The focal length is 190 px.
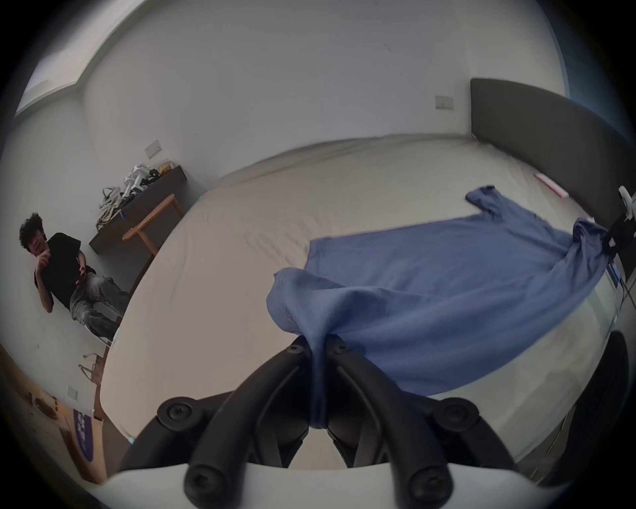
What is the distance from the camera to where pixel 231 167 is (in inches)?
46.29

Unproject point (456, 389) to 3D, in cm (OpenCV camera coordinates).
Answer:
(16.9, 16.4, 14.9)

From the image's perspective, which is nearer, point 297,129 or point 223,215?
point 223,215

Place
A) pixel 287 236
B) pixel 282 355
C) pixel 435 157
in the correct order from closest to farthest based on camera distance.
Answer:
pixel 282 355
pixel 287 236
pixel 435 157

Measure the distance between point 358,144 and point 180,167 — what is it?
4.296ft

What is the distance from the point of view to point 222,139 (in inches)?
40.21

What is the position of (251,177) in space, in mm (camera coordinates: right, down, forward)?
(-369, -430, 944)

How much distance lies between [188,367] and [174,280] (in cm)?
31.0

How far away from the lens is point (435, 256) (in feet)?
0.97

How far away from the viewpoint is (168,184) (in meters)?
0.98

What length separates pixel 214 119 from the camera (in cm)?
91.2

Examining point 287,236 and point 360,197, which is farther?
point 360,197

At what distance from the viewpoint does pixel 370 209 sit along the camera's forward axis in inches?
18.67

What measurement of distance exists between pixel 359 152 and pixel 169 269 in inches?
38.86

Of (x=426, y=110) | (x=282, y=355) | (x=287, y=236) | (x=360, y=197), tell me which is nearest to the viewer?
(x=282, y=355)

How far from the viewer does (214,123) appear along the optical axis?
93.3 centimetres

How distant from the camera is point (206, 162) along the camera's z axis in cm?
112.1

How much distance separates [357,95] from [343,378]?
1.35 metres

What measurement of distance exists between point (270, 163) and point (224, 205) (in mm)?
455

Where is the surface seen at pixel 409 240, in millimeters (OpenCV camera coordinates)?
(180, -29, 344)

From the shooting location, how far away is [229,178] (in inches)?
42.91

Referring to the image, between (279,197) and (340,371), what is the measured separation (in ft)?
2.14

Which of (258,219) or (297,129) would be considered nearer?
(258,219)
